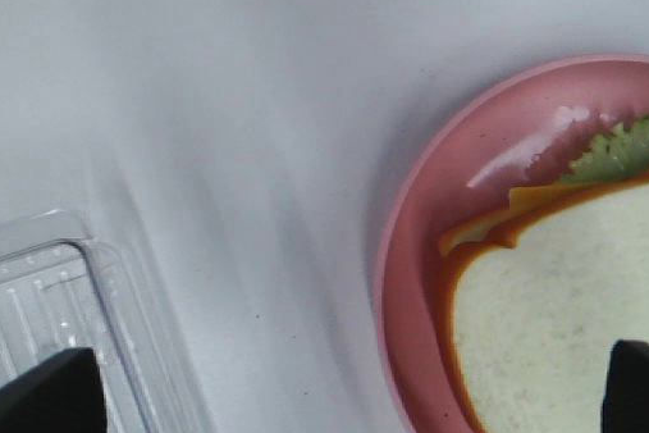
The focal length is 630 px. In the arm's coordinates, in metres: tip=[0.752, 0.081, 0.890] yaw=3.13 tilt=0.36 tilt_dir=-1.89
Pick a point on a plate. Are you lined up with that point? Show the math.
Plate: at (517, 135)
Where the gripper would land: (306, 284)
Error right in the image: about 0.091 m
Error up in the image: about 0.067 m
Image right, in the arm's axes = (cos(yaw), sin(yaw)) = (cos(3.13), sin(3.13)) = (-1.000, 0.012)
Image up, in the arm's axes = (-sin(yaw), cos(yaw)) = (-0.012, -1.000)
Move = error right * image right + error up * image up = 0.091 * (-1.000, 0.012) + 0.067 * (-0.012, -1.000) = (-0.092, -0.066) m
New position = tip + move = (0.752, 0.081) + (-0.092, -0.066) = (0.660, 0.015) m
Length of the move = sqrt((-0.092)^2 + (-0.066)^2) = 0.113 m
Lined up (within 0.02 m)? 0.113 >= 0.02, so no
